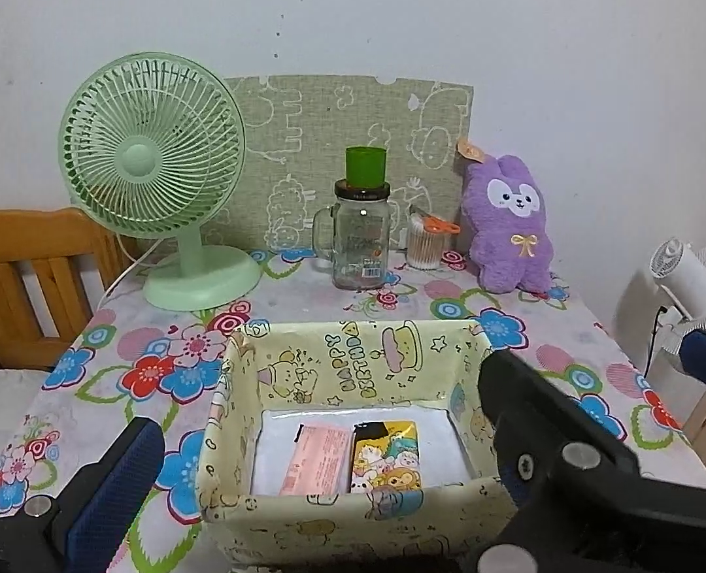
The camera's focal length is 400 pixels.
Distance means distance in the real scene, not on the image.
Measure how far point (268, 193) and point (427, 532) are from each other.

551 mm

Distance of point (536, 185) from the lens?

599 mm

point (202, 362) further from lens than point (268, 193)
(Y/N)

N

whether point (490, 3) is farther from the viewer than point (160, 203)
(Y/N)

Y

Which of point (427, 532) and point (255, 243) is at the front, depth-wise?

point (427, 532)

